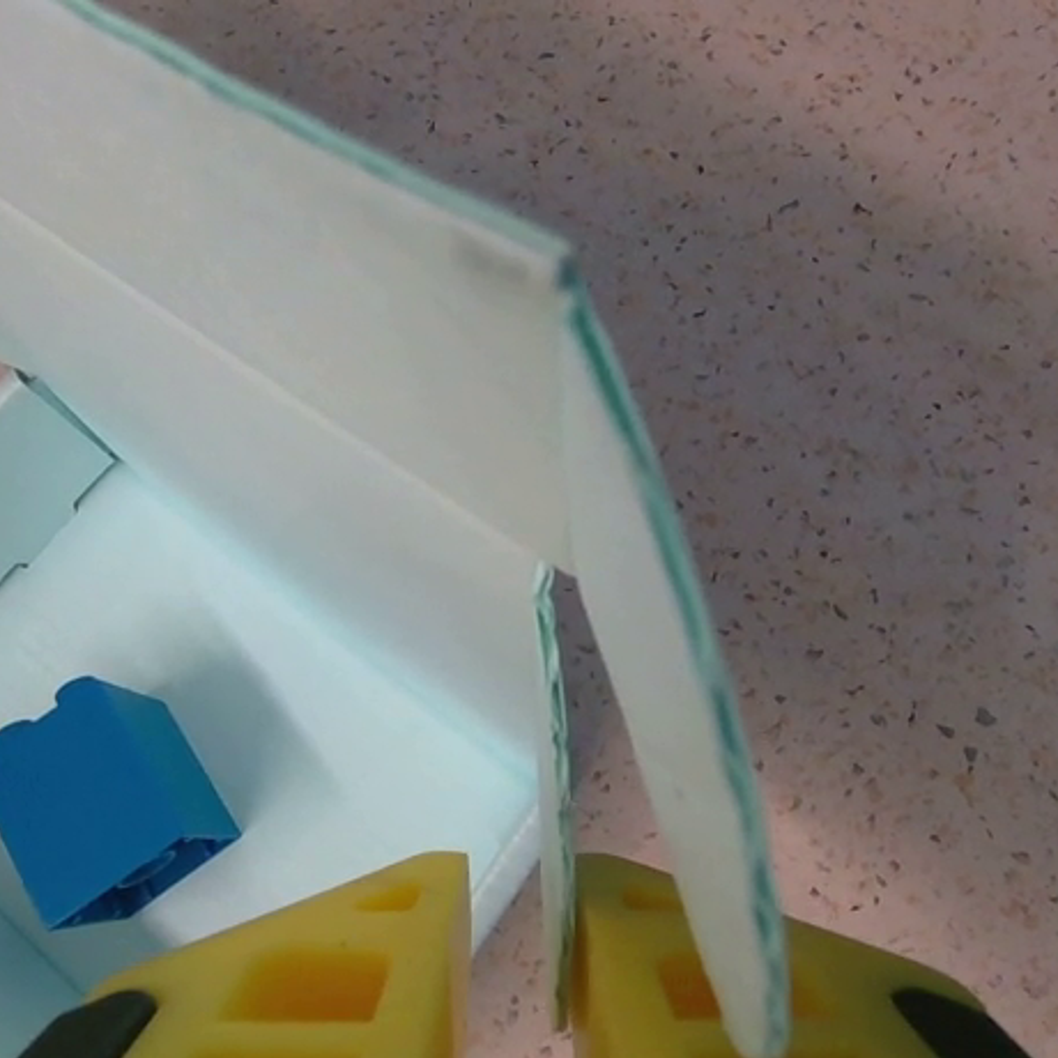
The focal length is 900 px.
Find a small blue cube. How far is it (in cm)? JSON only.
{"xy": [109, 810], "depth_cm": 18.1}
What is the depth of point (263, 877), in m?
0.203
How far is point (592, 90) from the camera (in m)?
0.258
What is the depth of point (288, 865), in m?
0.203
